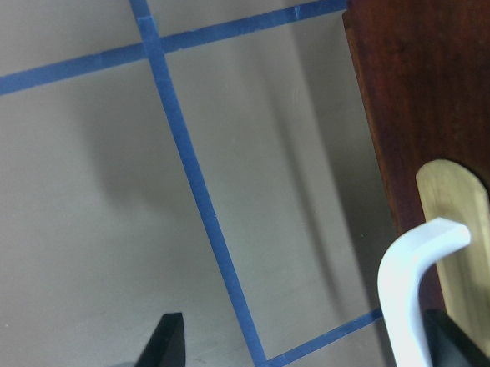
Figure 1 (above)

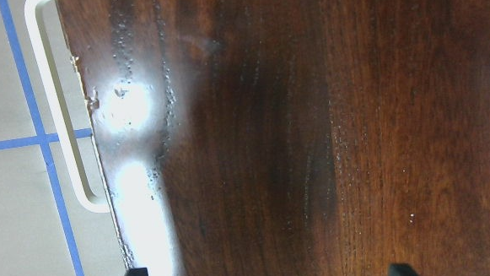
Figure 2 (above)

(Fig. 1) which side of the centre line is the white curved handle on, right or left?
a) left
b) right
b
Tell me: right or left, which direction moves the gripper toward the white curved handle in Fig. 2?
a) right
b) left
b
